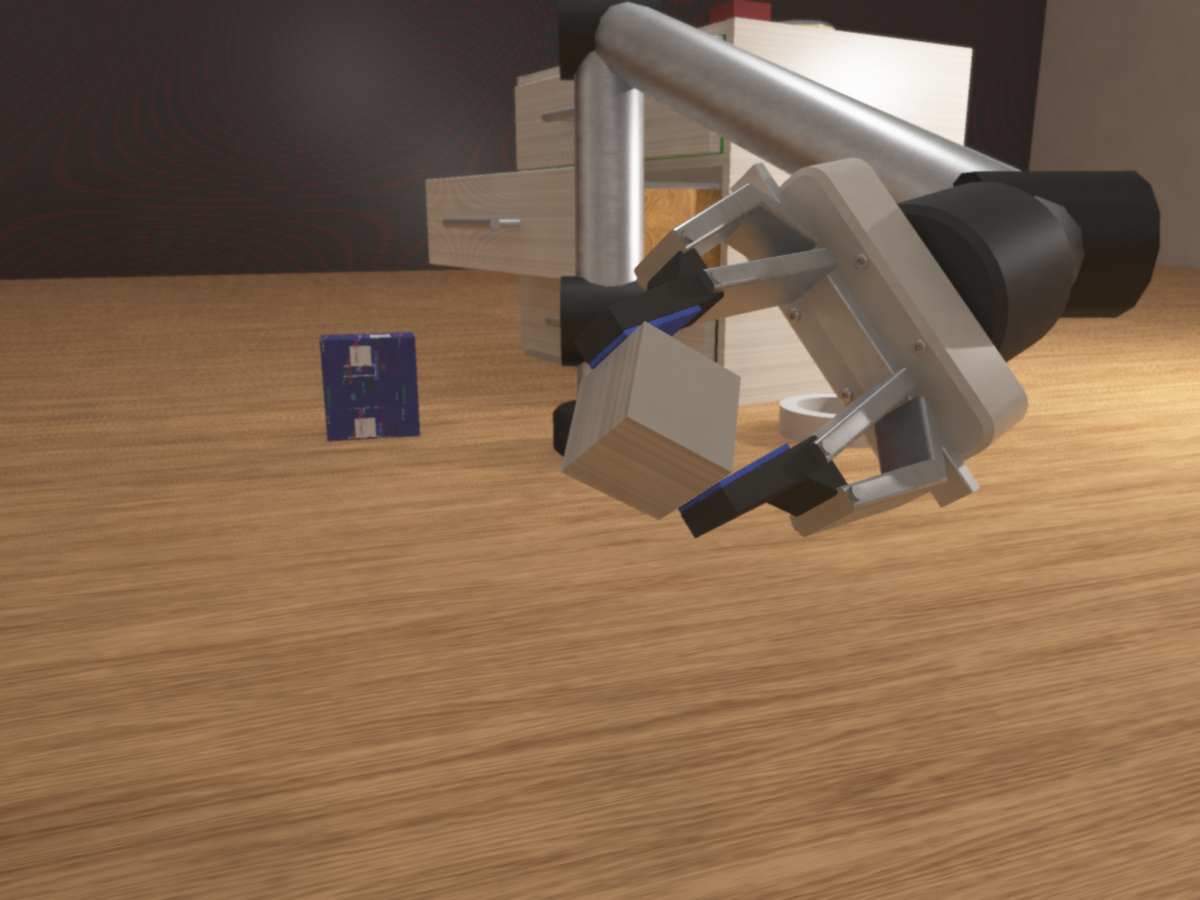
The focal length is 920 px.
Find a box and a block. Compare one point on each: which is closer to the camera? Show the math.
Box: pixel (370, 385), depth ~ 75.7 cm
Block: pixel (653, 424), depth ~ 22.0 cm
Depths: 22.0 < 75.7
Closer: block
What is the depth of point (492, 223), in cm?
88.0
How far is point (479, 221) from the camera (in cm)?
89.9
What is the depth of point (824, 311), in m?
0.315
